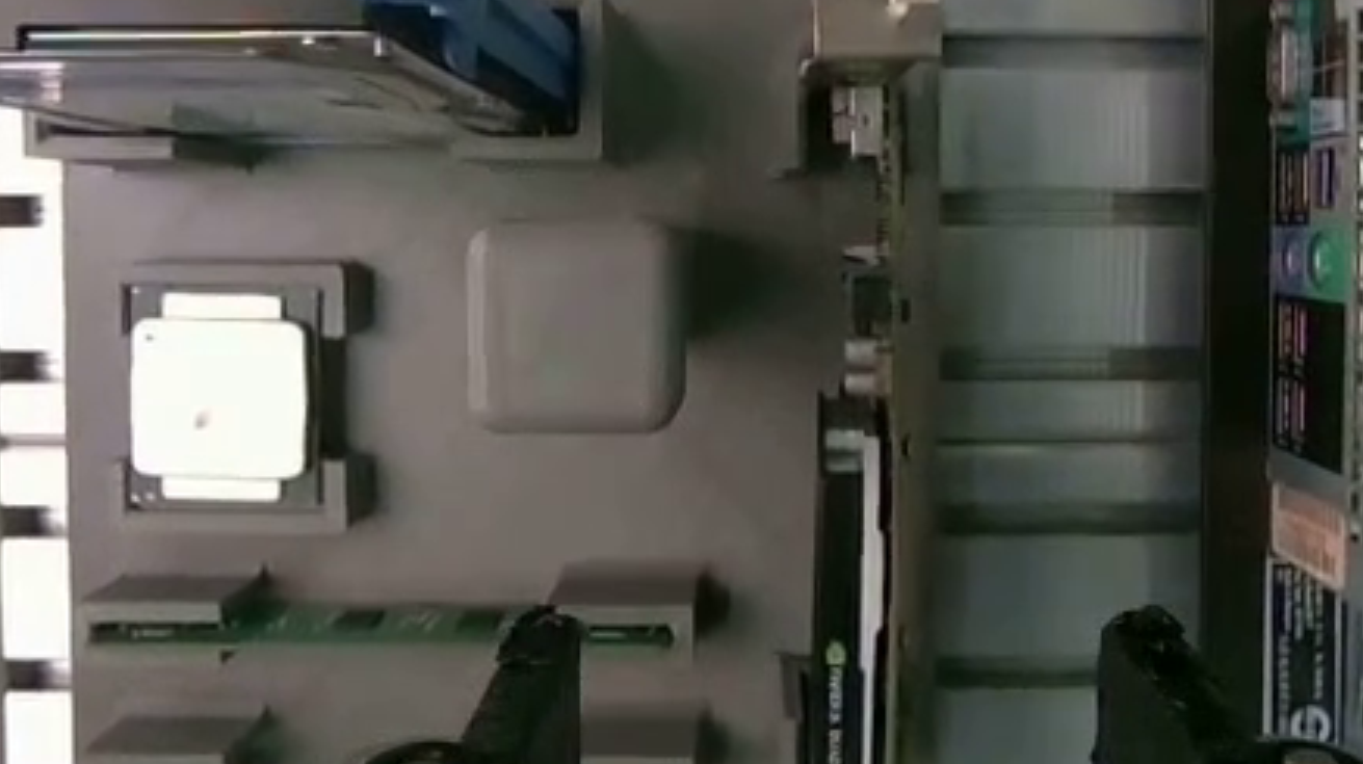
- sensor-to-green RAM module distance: 11 inches
